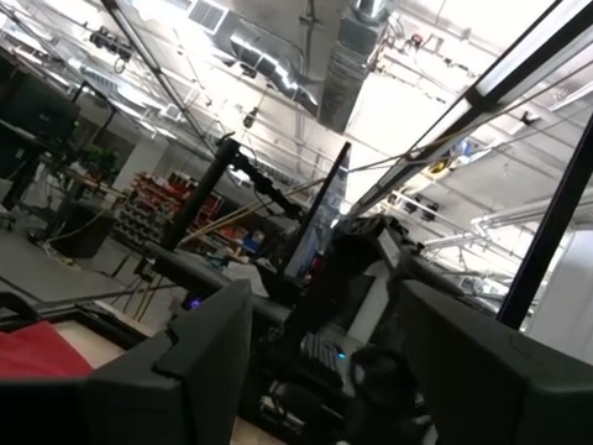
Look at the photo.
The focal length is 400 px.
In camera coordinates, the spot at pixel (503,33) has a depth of 269.8 centimetres.
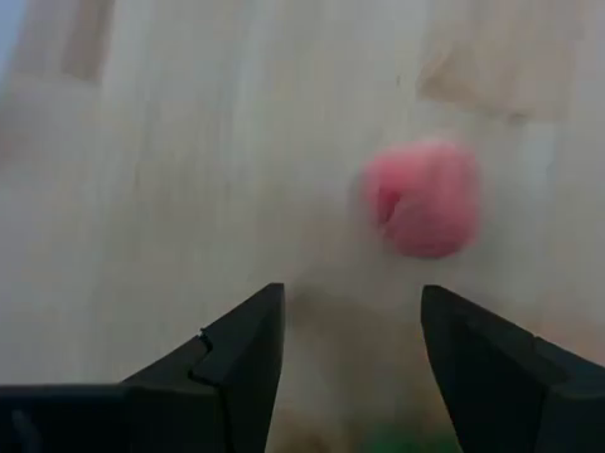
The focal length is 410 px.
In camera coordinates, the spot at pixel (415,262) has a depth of 11.5 centimetres.
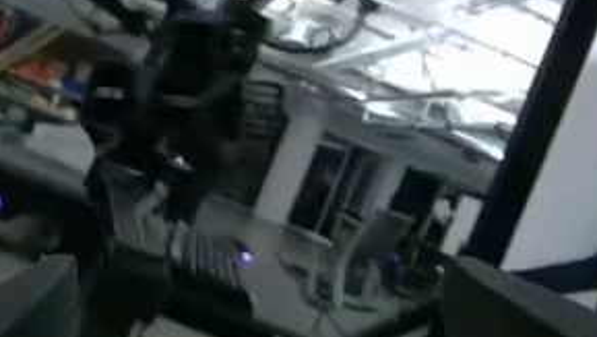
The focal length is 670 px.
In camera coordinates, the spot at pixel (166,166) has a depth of 65.5 centimetres.
